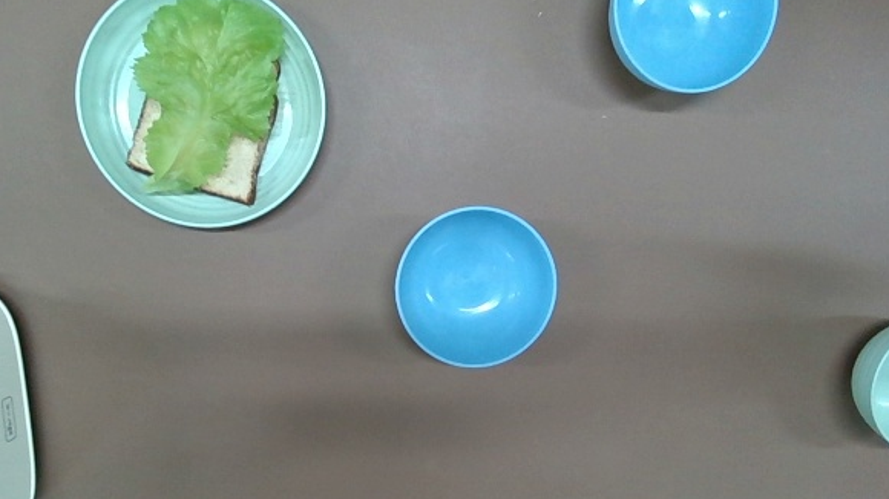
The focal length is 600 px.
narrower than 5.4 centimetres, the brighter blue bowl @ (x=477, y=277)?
No.

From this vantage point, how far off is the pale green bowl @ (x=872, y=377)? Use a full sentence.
The range from the camera to the pale green bowl @ (x=872, y=377) is 53.4 centimetres.

